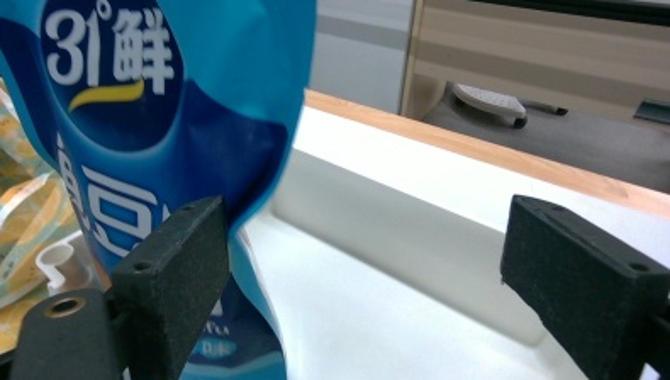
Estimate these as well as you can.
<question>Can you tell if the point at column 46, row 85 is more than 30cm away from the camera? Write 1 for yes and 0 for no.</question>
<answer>0</answer>
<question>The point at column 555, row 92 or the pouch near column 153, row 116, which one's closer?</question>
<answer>pouch near column 153, row 116</answer>
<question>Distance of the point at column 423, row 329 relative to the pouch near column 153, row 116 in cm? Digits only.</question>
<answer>23.2</answer>
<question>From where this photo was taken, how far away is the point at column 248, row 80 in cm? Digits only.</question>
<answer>11.6</answer>
